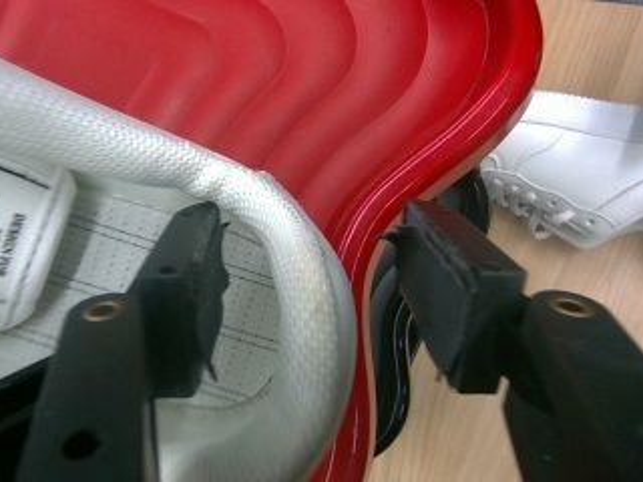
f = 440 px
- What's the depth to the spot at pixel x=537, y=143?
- 37.8 cm
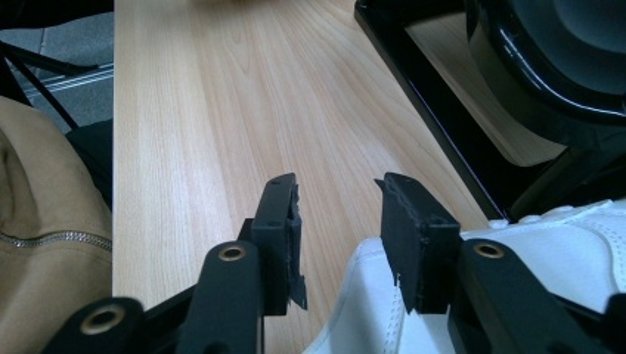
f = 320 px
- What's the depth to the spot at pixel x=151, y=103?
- 28.8 cm
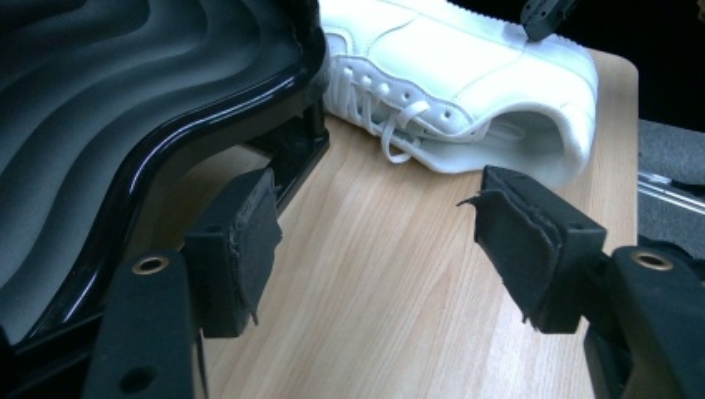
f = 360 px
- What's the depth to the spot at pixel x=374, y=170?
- 29.4 cm
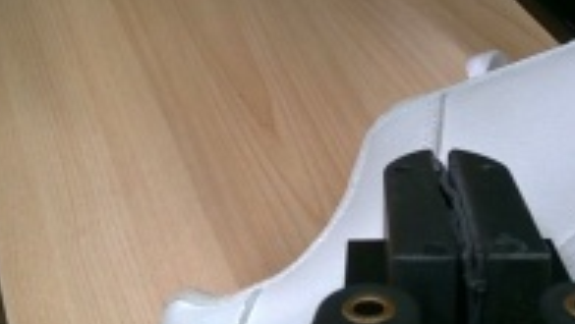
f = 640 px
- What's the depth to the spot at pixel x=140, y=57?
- 31.9 cm
